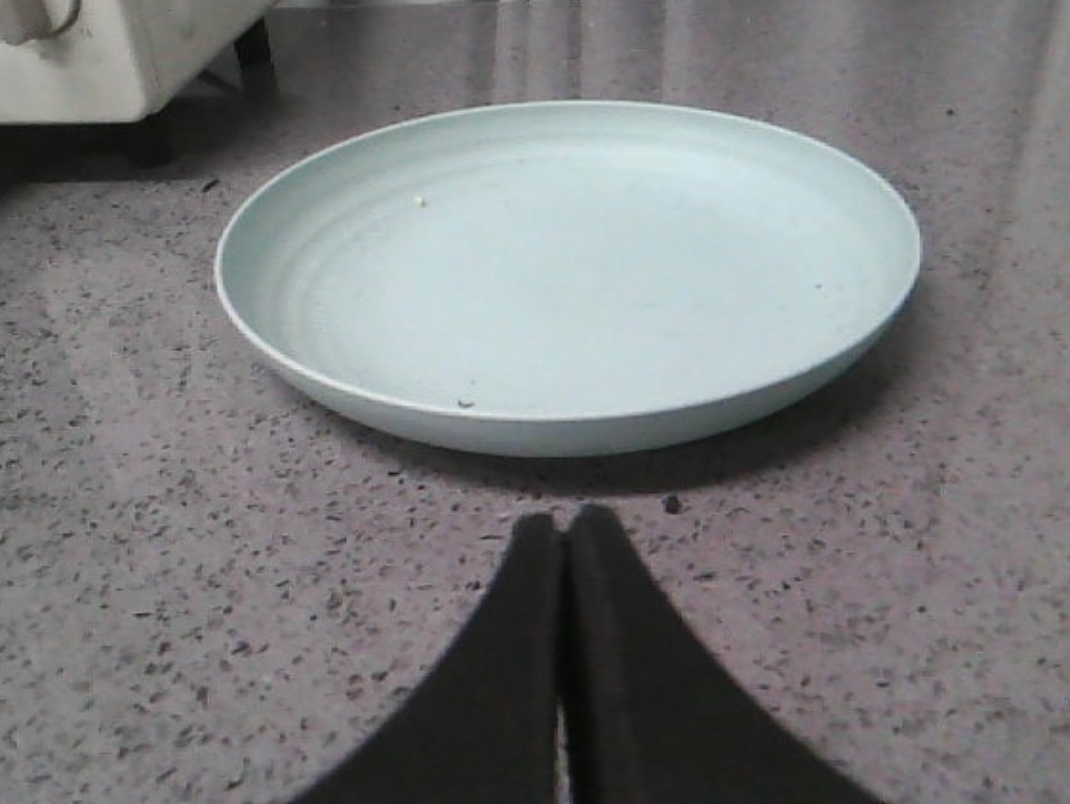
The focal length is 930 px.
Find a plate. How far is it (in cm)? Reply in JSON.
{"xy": [537, 279], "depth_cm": 29.1}
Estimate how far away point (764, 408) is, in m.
0.207
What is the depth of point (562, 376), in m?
0.247
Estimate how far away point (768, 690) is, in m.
0.168
